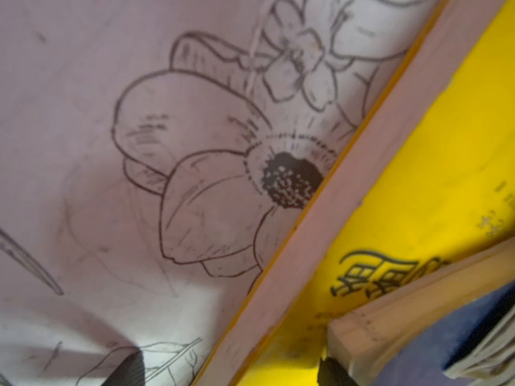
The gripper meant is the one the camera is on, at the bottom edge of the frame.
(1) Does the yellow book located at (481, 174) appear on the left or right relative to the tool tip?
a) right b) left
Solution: a) right
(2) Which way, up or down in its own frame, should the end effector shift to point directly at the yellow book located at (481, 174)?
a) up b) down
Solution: a) up
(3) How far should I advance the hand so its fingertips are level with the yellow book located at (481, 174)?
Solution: 0.8 in.
